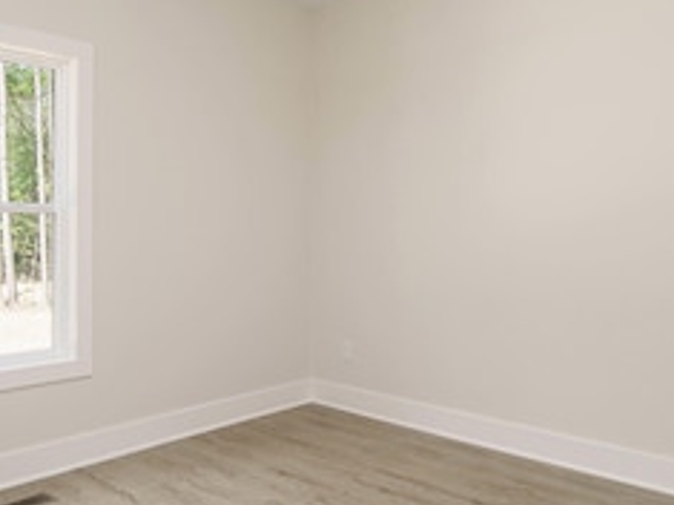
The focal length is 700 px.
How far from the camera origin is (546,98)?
3585 mm

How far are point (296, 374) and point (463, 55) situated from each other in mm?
2307

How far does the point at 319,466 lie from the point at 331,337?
1.26 metres

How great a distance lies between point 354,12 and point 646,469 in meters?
3.11

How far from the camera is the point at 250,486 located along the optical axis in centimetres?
324

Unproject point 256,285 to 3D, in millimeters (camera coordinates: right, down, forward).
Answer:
(-515, 197, 4429)

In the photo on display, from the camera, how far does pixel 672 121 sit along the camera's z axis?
317cm

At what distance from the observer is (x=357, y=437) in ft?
13.2

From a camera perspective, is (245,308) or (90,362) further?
(245,308)

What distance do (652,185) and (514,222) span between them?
2.38 feet

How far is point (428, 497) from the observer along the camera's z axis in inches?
124

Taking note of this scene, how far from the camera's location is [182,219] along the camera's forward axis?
156 inches

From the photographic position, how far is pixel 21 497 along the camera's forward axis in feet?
10.1

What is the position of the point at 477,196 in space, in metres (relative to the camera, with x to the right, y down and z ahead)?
(0.78, -0.32, 3.88)

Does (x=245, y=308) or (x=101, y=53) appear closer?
(x=101, y=53)

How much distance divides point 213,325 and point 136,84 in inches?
57.6

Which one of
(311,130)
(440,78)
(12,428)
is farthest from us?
(311,130)

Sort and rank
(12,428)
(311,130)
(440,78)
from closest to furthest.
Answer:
(12,428) → (440,78) → (311,130)

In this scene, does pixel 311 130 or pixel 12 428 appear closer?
pixel 12 428

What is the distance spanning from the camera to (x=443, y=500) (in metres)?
3.12

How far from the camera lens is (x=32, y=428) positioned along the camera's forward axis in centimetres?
331

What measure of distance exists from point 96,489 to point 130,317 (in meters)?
0.91

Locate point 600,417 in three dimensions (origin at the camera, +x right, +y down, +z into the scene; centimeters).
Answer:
(128, 79, 346)
